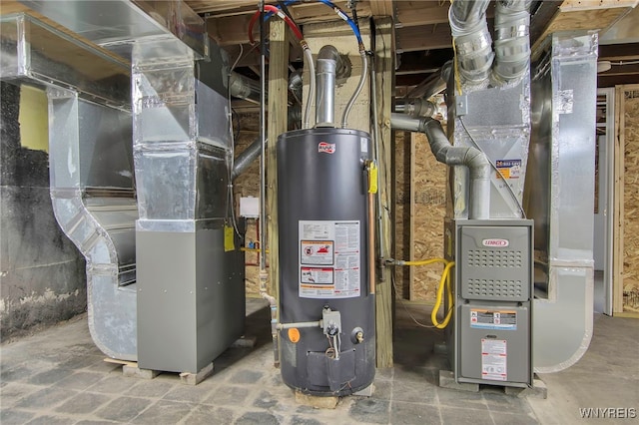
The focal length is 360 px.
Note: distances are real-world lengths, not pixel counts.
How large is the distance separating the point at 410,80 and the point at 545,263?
2.61 m

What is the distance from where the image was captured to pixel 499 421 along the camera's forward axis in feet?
6.36

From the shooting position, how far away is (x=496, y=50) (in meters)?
2.09

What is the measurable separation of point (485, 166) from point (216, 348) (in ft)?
7.17

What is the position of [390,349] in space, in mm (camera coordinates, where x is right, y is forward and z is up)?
(512, 2582, -984)

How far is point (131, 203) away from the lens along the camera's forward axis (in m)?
3.07

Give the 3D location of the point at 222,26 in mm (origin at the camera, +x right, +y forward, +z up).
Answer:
(-751, 2777, 1436)

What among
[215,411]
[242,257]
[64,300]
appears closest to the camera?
[215,411]

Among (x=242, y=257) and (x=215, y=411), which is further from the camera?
(x=242, y=257)

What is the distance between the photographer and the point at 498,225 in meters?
2.11

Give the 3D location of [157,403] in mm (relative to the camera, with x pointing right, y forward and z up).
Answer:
(-957, 2125, -1128)

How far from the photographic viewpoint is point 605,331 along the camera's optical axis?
11.1 ft

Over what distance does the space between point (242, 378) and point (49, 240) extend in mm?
2543

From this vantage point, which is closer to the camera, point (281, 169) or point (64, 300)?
point (281, 169)

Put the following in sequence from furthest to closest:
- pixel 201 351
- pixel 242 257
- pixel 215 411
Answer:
pixel 242 257 → pixel 201 351 → pixel 215 411

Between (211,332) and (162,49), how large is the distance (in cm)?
188

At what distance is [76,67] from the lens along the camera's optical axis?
8.54 feet

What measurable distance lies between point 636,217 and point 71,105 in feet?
17.6

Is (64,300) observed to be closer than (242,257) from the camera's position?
No

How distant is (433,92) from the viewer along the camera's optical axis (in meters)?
3.21

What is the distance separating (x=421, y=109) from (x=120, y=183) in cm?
269

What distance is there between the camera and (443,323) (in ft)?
7.40

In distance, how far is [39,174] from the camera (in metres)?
3.48
